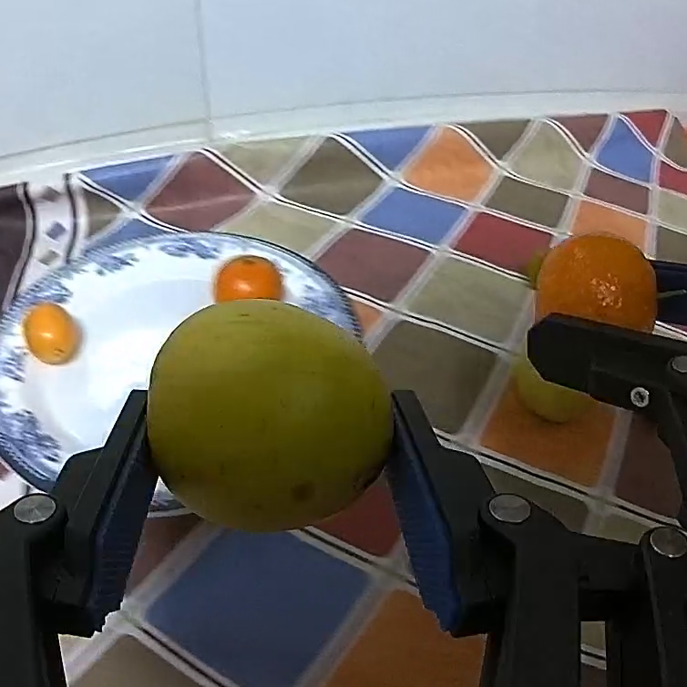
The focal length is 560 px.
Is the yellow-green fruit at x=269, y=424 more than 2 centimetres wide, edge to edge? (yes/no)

Yes

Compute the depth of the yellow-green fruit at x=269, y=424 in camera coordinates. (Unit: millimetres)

93 millimetres

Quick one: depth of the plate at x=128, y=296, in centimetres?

34.9 centimetres

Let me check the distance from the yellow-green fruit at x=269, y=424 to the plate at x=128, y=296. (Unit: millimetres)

272 millimetres

